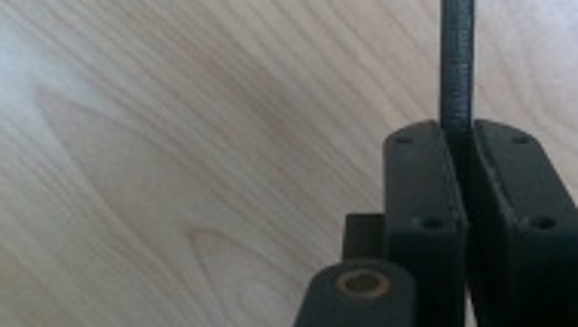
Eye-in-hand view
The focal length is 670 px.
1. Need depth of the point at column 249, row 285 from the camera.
19.4 centimeters
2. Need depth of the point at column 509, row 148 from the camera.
9.1 centimeters
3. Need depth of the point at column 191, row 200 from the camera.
19.2 centimeters
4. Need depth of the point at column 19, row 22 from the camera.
19.0 centimeters
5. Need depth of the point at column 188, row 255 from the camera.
19.5 centimeters
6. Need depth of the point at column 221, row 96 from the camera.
18.4 centimeters
